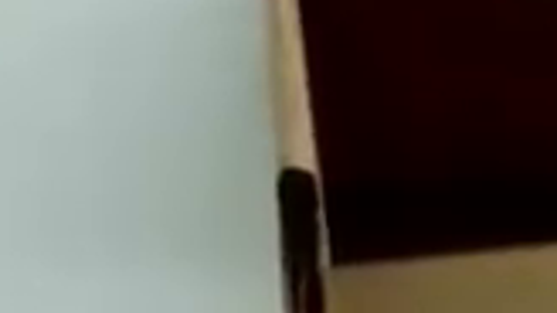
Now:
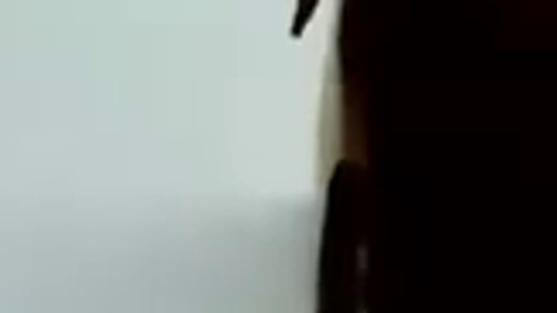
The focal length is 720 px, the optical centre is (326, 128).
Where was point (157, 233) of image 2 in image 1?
[167, 204]
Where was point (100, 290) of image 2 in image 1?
[125, 266]
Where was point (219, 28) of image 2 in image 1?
[185, 13]
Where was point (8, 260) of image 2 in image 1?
[33, 257]
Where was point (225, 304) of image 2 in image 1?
[244, 254]
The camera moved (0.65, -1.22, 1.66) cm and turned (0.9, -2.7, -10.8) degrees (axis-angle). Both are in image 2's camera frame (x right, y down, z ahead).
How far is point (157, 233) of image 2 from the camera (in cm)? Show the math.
Same point in image 1: (167, 204)
Lens distortion: small
With the camera's turn undone = (167, 204) rotated by (-0.9, 2.7, 10.8) degrees = (190, 187)
Parallax in y = 187 - 233 = -46 px
Pixels from centre = 187 - 128 = 59 px
Depth = (focal length · move down - pixels from centre · move ahead) / parallax = (720 · (-1.22) - 59 · 1.66) / (-46) = (-878.4 - 97.94) / (-46) = -976.34 / (-46) = 21.2 cm
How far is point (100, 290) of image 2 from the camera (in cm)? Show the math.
Same point in image 1: (125, 266)
Lens distortion: too large to triangulate
Estimated depth ≈ 19.0 cm
